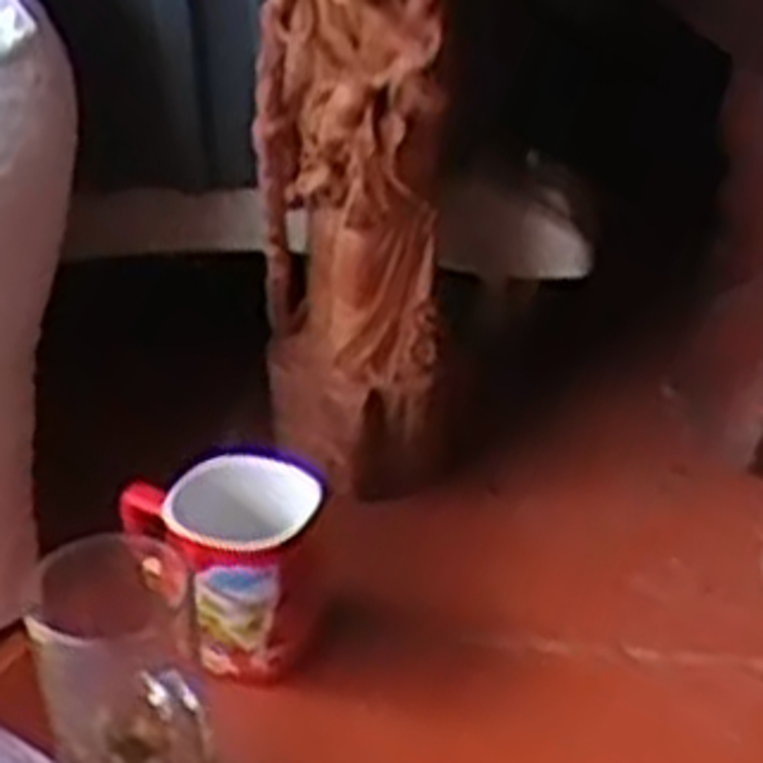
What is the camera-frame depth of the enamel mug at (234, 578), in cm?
88.5
